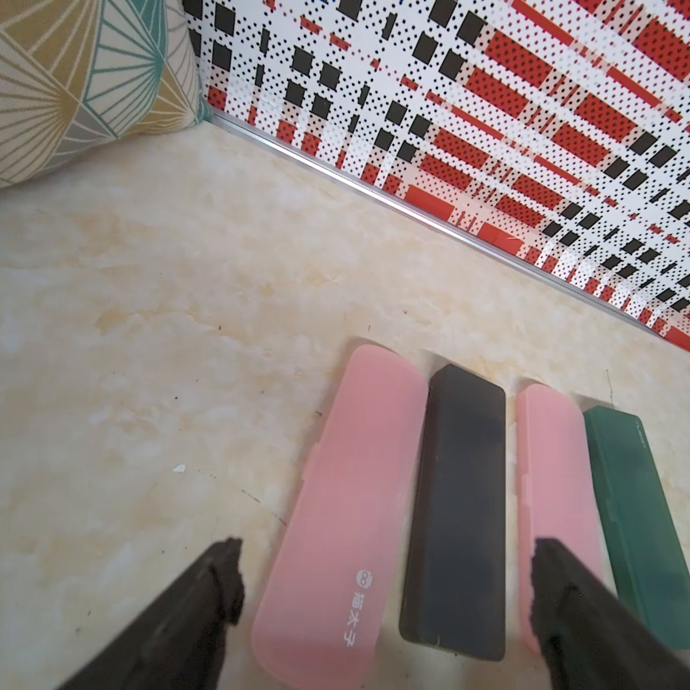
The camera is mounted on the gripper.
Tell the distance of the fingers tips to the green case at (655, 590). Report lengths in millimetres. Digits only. 363
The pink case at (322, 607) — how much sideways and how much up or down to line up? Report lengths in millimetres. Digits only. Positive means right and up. -38, -159
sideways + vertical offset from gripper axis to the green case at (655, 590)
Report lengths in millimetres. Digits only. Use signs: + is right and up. 233, -240
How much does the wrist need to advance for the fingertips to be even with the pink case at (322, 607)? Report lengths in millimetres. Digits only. 83
